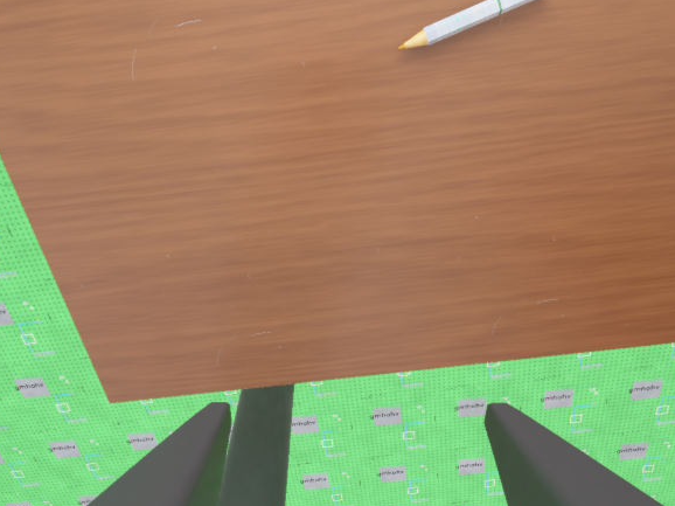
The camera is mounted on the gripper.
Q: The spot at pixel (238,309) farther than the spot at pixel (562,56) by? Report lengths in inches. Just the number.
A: 3.0
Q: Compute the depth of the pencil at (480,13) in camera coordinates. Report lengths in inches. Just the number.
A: 11.3
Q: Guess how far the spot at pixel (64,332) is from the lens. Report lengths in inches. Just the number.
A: 49.4
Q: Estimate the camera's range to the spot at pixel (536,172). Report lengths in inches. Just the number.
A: 13.4
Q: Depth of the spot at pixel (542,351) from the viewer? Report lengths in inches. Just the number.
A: 16.1
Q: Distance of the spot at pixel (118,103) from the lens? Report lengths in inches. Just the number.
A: 12.2
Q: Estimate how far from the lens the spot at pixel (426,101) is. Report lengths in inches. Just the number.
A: 12.5
